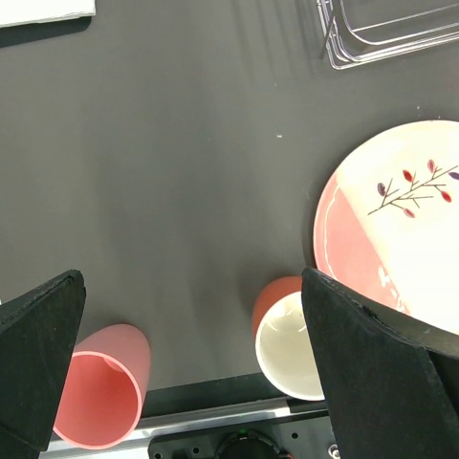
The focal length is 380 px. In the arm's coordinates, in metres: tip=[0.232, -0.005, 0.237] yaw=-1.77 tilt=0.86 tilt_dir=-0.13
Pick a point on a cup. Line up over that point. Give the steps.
Cup: at (108, 377)
Going straight down, the gripper lands at: (211, 245)
Offset right in the image ≈ -0.099 m
Offset up in the image ≈ -0.126 m
Image right, in the arm's axes = (cos(yaw), sin(yaw)) = (cos(-1.77), sin(-1.77)) = (-0.198, -0.980)
Image up, in the arm's axes = (-sin(yaw), cos(yaw)) = (0.980, -0.198)
Move = offset right × image right + offset up × image up = -0.099 × (-0.198, -0.980) + (-0.126) × (0.980, -0.198) = (-0.104, 0.122) m
Goal = tip + move = (0.232, -0.005) + (-0.104, 0.122) = (0.128, 0.117) m
Distance to move = √((-0.104)² + 0.122²) = 0.160 m
Lined up before the move (within 0.02 m)? 0.160 ≥ 0.02, so no
